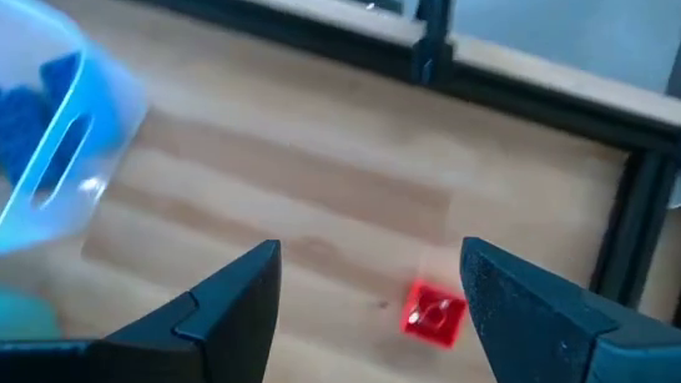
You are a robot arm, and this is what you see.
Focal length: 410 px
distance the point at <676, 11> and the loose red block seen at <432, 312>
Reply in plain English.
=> ~259 mm
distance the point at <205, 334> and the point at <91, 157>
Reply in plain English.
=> ~244 mm
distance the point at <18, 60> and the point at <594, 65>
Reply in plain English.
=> ~410 mm
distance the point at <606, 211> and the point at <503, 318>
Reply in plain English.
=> ~237 mm
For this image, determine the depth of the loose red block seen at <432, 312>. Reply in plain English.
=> The camera is 254 mm from the loose red block seen at <432, 312>.
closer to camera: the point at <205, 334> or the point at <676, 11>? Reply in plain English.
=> The point at <205, 334> is closer to the camera.
